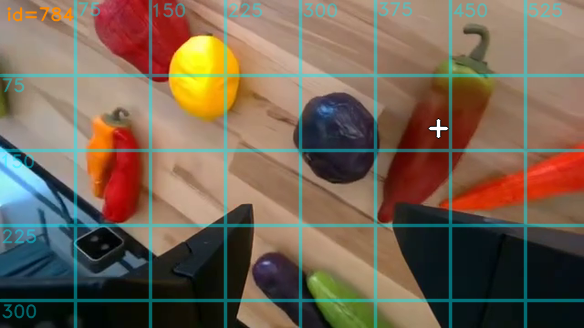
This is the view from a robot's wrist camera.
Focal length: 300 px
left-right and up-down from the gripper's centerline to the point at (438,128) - 3in right, then 0in up
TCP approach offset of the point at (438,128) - 3in
